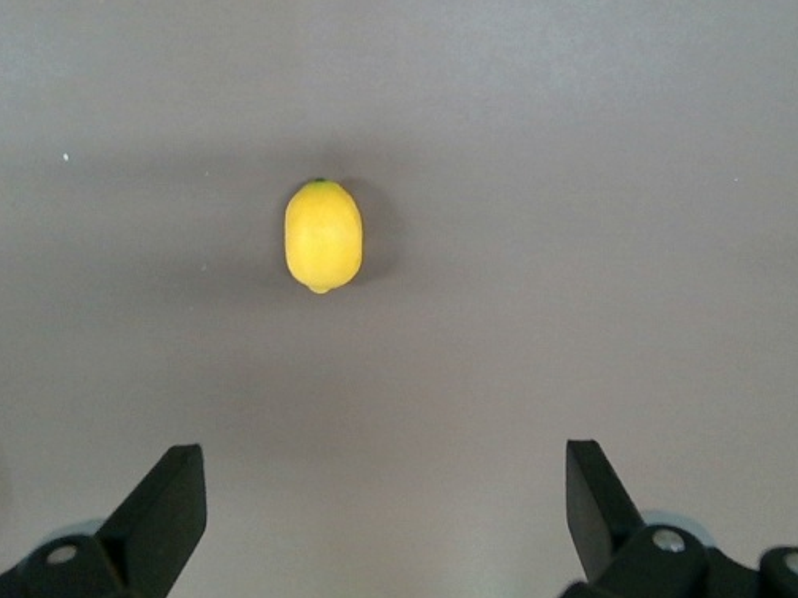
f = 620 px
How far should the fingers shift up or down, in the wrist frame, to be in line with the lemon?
Around 0.036 m up, I think.
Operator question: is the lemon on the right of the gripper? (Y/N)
N
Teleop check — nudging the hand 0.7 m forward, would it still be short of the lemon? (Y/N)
N
